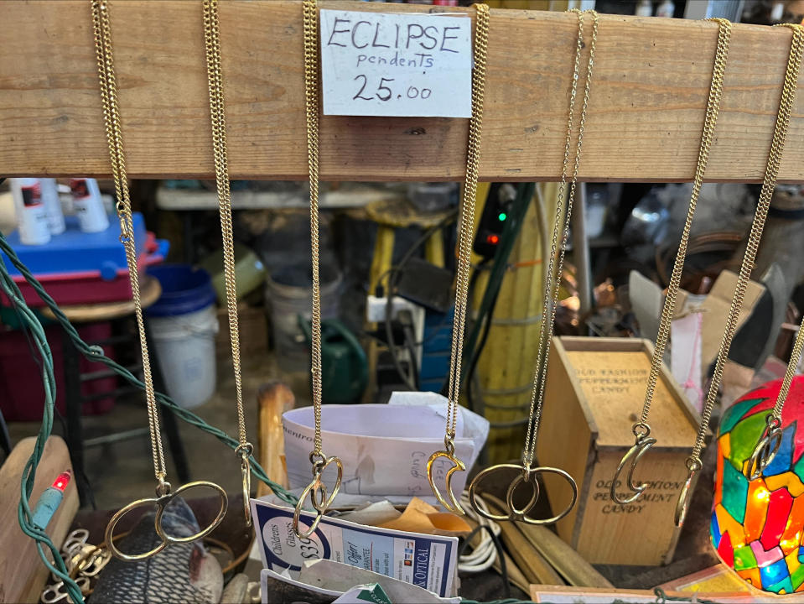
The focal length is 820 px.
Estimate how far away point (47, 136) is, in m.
0.386
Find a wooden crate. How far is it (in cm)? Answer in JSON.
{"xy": [602, 443], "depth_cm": 52.1}
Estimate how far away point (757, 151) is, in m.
0.431
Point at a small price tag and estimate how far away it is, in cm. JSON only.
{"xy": [396, 65], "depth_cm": 38.4}
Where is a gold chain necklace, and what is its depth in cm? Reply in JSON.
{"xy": [548, 306], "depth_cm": 48.6}
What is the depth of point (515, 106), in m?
0.407
